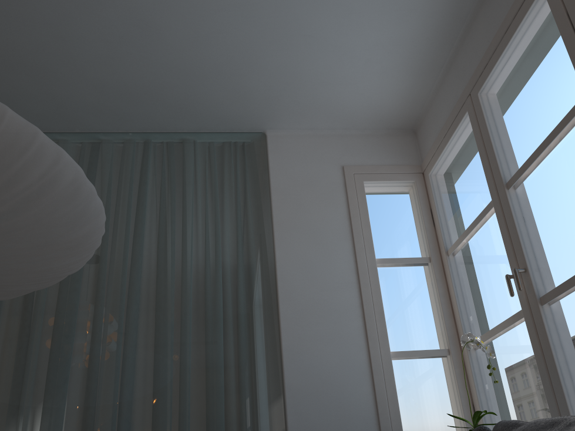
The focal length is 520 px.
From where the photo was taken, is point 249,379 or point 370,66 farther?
point 370,66

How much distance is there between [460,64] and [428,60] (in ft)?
0.59

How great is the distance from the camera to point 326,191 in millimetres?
3088

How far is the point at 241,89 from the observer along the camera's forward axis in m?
2.92

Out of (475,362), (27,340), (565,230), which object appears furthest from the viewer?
(565,230)

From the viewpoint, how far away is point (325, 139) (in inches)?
129

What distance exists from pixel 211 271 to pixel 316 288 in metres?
0.57

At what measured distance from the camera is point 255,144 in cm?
320

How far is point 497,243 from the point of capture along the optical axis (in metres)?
26.5

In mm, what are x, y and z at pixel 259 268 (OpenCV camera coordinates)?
(-153, 285, 2803)

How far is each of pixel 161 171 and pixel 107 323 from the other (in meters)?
0.95

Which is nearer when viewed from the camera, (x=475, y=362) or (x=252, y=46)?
(x=252, y=46)

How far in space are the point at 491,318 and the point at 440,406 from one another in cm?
577

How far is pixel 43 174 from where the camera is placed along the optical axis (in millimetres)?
1369

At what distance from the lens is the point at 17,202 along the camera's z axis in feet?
4.54

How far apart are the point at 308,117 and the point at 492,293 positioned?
1019 inches

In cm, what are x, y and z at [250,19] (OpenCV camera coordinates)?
(-17, -92, 252)

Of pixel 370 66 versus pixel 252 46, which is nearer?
pixel 252 46

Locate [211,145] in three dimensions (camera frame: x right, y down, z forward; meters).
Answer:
(-0.46, -0.42, 3.17)

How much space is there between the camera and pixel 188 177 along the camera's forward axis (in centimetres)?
304

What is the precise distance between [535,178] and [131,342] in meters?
26.4

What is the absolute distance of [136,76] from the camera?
9.09ft

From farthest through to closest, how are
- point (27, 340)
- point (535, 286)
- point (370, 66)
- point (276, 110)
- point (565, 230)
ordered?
point (565, 230)
point (276, 110)
point (370, 66)
point (27, 340)
point (535, 286)
